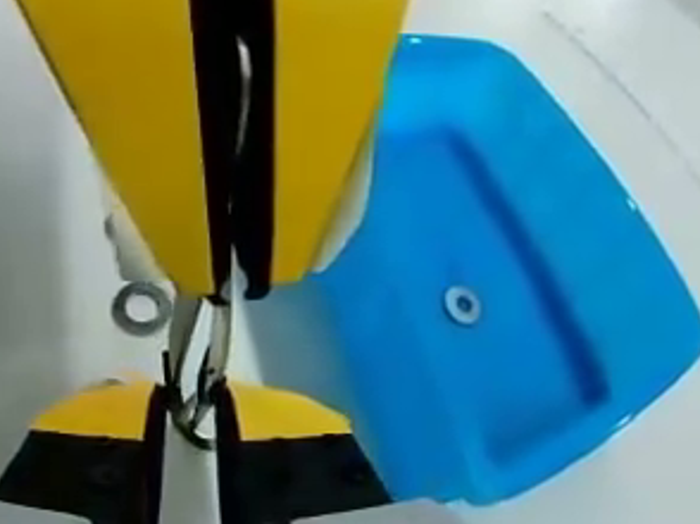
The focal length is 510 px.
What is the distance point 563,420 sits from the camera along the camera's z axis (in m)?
0.174

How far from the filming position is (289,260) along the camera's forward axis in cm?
5.9

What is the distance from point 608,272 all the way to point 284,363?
0.126m

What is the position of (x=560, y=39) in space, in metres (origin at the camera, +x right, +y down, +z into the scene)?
(0.201, -0.180, 0.394)

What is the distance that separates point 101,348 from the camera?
13.9 cm

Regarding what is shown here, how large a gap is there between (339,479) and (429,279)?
12.0 cm

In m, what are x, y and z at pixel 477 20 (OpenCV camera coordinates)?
(0.111, -0.180, 0.360)

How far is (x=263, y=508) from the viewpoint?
71 mm

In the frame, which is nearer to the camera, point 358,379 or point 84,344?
point 84,344

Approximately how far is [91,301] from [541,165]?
0.184 meters

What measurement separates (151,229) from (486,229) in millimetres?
185

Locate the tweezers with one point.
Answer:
(189, 370)

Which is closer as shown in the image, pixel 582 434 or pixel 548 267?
pixel 582 434

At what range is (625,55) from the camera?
1.415 ft

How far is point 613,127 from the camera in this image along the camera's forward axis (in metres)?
0.325

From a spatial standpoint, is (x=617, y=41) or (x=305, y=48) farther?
(x=617, y=41)

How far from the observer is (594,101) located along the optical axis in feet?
1.113

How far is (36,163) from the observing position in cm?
16.7
